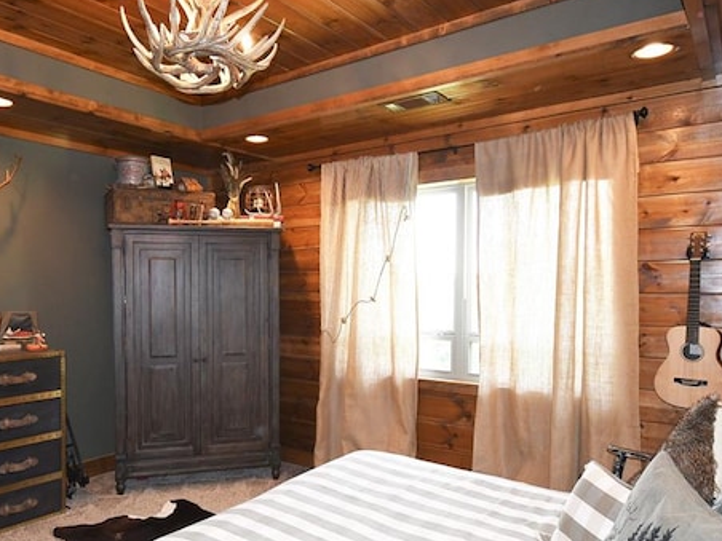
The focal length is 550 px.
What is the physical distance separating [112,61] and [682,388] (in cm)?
351

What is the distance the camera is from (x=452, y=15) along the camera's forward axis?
2.75 m

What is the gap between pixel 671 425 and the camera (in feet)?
9.34

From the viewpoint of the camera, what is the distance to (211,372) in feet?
12.0

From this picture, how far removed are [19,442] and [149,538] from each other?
0.91m

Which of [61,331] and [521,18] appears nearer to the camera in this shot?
[521,18]

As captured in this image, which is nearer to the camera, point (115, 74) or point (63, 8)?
point (63, 8)

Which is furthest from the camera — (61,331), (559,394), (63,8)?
(61,331)

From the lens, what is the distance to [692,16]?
6.99 feet

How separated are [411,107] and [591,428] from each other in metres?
2.01

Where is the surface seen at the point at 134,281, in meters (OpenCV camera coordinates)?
(-1.48, 0.07, 3.47)

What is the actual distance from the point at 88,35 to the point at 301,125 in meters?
1.27

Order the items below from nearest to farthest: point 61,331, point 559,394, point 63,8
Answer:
point 63,8 → point 559,394 → point 61,331

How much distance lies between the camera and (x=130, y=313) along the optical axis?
3458 mm

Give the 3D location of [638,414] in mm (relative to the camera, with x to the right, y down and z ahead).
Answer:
(1414, 742, 2904)

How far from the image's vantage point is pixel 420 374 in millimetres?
3722

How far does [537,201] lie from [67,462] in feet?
11.3

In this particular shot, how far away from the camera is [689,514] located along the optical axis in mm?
1208

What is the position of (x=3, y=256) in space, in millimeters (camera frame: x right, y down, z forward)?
(-2277, -92, 3329)

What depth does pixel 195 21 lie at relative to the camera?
1801 millimetres

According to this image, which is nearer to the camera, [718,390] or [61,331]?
[718,390]

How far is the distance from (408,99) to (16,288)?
2.71 meters

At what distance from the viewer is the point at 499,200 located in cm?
331
